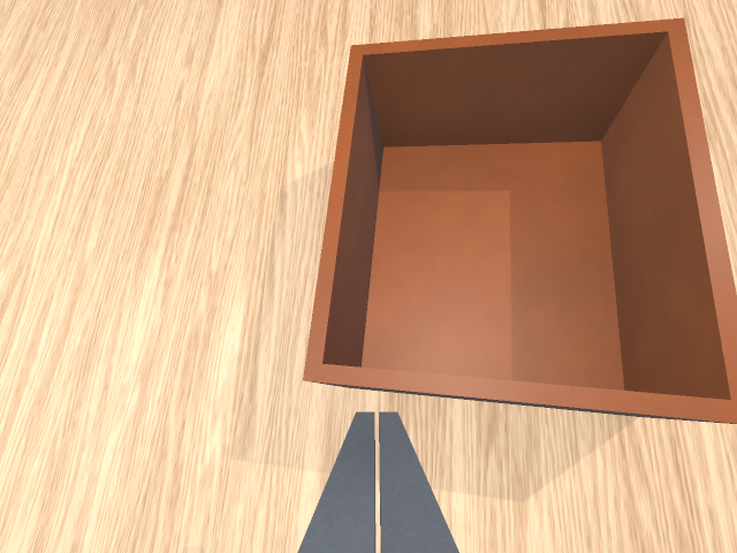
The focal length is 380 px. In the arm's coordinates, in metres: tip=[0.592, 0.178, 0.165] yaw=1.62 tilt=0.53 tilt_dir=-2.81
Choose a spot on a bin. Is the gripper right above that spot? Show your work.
Bin: pixel (529, 226)
Spot straight below the gripper: (415, 419)
Gap right in the picture ≈ 0.070 m
Gap up in the picture ≈ 0.106 m
Picture right, in the arm's axes = (cos(yaw), sin(yaw)) = (cos(1.62), sin(1.62)) = (-0.049, 0.999)
Picture up, in the arm's axes = (-sin(yaw), cos(yaw)) = (-0.999, -0.049)
Move = gap right × picture right + gap up × picture up = 0.070 × (-0.049, 0.999) + 0.106 × (-0.999, -0.049) = (-0.109, 0.065) m
Goal = tip + move = (0.592, 0.178) + (-0.109, 0.065) = (0.483, 0.243) m
Length of the move = √((-0.109)² + 0.065²) = 0.127 m
Lined up (within 0.02 m)? 0.127 ≥ 0.02, so no
